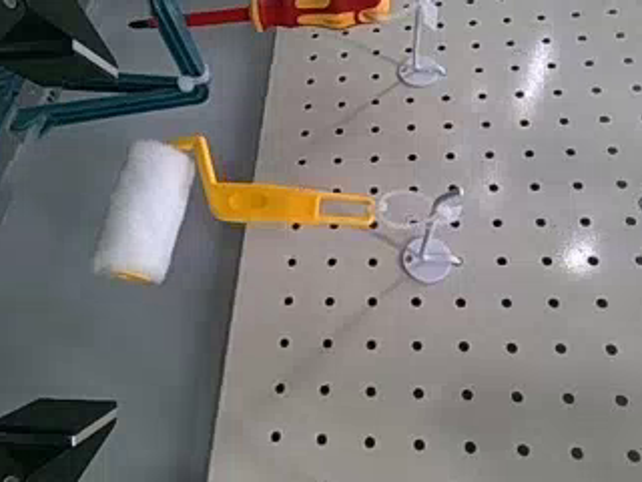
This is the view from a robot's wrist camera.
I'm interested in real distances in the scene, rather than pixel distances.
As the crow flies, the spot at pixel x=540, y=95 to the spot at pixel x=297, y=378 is 11.3 in.
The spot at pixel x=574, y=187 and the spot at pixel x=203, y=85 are 10.2 in apart.
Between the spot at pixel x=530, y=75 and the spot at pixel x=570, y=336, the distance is 8.5 in.
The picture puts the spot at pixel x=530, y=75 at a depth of 13.8 in.
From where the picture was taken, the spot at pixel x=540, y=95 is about 13.4 in away.
